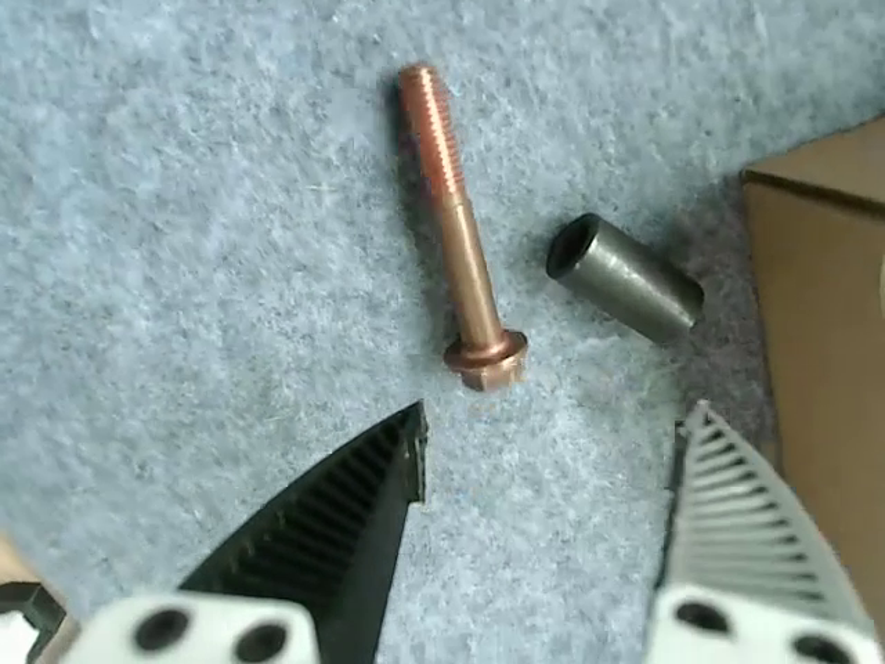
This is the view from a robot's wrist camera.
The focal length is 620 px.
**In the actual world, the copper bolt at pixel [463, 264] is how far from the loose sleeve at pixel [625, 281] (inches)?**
1.5 inches or so.

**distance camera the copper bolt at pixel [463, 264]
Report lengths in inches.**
I'd estimate 5.6 inches.

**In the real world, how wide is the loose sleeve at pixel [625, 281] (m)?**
Somewhere near 0.017 meters.

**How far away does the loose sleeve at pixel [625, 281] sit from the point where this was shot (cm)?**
The loose sleeve at pixel [625, 281] sits about 14.2 centimeters away.

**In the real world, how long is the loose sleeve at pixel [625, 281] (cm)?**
Looks like 3.9 centimeters.

